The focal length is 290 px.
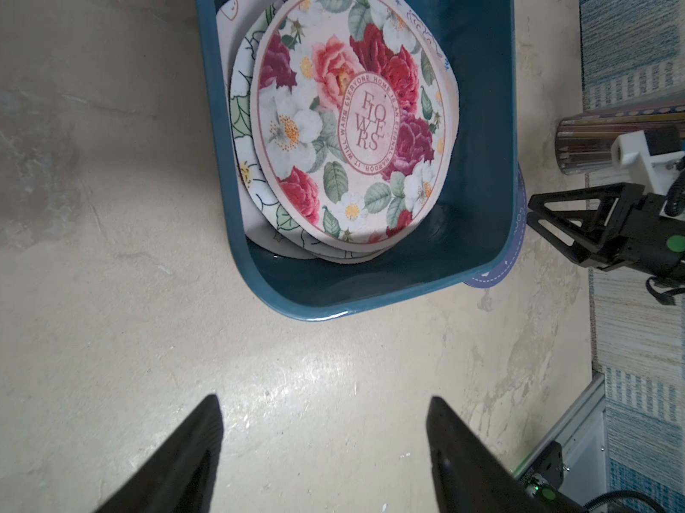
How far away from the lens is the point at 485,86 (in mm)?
262

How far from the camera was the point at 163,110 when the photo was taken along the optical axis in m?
0.17

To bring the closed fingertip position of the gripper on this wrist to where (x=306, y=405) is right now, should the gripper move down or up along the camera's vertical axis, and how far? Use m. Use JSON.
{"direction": "down", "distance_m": 0.063}

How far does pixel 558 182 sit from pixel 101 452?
57.1 cm

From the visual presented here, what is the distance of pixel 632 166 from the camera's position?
319 mm

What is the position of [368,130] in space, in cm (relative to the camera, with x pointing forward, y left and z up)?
(21.5, -1.9, 8.9)

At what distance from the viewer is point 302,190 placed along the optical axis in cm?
19.4

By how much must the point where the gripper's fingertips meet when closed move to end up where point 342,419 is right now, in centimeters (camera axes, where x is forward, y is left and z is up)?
(15.4, -0.1, -8.2)

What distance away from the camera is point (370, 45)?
0.21 meters

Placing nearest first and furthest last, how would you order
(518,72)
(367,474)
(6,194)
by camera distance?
(6,194) < (367,474) < (518,72)

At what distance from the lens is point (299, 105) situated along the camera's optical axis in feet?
0.61

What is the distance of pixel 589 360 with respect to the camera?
0.52 m

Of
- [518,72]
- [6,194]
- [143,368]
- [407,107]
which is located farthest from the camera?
[518,72]

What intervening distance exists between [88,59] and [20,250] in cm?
10.0

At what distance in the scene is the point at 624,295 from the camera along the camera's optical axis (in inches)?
20.45

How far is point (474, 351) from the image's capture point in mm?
342

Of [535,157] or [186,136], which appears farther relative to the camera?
[535,157]

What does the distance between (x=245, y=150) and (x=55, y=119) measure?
95mm

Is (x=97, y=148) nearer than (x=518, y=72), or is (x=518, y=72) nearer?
(x=97, y=148)

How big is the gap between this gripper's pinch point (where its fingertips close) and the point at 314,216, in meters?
0.13

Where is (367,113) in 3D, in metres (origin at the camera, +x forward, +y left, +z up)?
(0.213, -0.019, 0.101)

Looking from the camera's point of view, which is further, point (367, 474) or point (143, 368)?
point (367, 474)

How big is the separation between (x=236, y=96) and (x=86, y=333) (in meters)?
0.15

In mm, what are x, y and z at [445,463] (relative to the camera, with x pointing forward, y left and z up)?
(88, -31, -58)

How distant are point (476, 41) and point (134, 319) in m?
0.34

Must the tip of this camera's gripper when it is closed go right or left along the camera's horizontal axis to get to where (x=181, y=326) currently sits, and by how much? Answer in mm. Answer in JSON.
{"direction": "left", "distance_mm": 101}
